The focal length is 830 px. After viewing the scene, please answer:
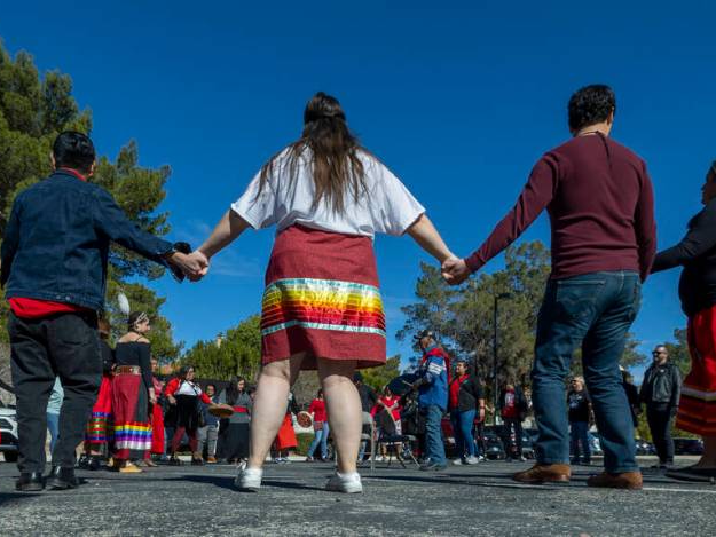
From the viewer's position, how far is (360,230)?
377cm

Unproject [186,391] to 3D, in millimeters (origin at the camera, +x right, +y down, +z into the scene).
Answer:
(-3081, 2196, 14835)

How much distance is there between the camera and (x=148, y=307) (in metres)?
32.4

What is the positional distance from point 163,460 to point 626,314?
11.9 m

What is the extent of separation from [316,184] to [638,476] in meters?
2.02

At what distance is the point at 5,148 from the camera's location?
2879 centimetres

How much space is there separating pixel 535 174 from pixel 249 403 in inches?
516

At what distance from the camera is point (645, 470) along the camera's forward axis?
9.32m

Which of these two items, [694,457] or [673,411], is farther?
[694,457]

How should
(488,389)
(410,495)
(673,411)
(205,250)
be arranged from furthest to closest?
(488,389) → (673,411) → (205,250) → (410,495)

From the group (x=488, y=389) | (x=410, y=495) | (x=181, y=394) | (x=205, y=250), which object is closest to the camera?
(x=410, y=495)

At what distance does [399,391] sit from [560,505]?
8724mm

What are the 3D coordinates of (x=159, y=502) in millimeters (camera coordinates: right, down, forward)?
(-696, 820, 2903)

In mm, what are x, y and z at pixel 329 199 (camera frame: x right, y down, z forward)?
(-128, -305, 3690)

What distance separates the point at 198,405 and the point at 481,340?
40528 millimetres

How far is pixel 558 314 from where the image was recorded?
4038mm

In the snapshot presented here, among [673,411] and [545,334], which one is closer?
[545,334]

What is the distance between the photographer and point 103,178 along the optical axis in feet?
99.5

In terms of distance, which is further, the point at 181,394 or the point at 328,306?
the point at 181,394

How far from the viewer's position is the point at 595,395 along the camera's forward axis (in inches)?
163

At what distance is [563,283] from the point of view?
13.3 ft

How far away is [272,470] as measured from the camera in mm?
8446

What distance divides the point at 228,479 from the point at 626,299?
7.66 ft
